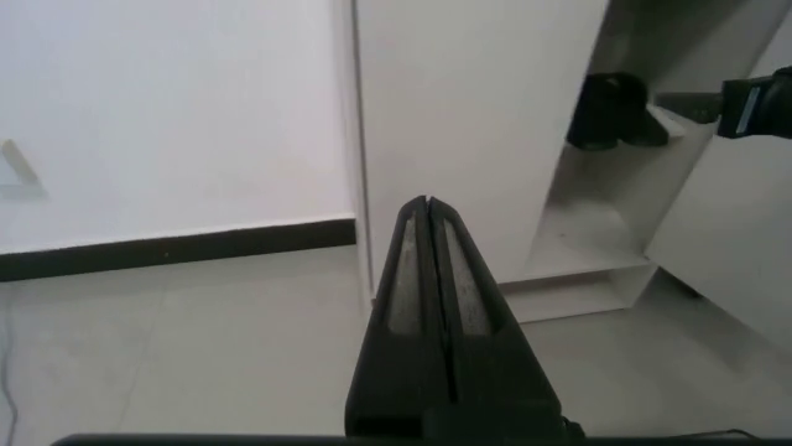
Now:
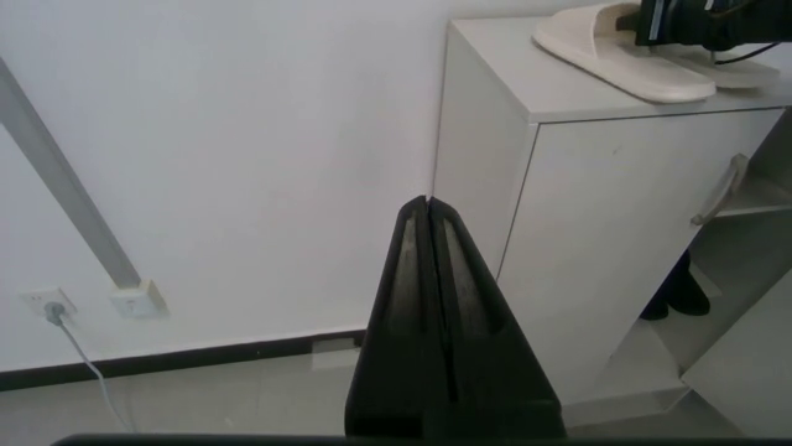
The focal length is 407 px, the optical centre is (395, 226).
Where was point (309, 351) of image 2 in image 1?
[227, 254]
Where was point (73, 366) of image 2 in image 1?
out of view
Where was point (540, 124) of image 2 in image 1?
out of view
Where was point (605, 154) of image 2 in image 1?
out of view
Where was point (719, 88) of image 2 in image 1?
out of view
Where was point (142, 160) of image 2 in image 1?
out of view
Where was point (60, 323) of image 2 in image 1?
out of view
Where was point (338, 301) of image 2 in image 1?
[245, 182]
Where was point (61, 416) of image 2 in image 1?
out of view
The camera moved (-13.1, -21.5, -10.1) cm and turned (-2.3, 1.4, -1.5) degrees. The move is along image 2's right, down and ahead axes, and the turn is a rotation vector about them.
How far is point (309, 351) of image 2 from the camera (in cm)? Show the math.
In image 1: (227, 254)
Lens distortion: small
With the camera's turn undone = (227, 254) rotated by (2.3, -1.4, 1.5) degrees = (215, 233)
Parallax in y = 233 - 351 = -118 px
Pixels from centre = 233 - 226 = 7 px
Depth = (focal length * move down - pixels from centre * move ahead) / parallax = (407 * (-21.5) - 7 * (-10.1)) / (-118) = (-8750.5 - (-70.7)) / (-118) = -8679.8 / (-118) = 73.6 cm
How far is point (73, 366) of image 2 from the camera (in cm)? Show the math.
In image 1: out of view, so can't triangulate
Depth by eye ≈ 66.1 cm
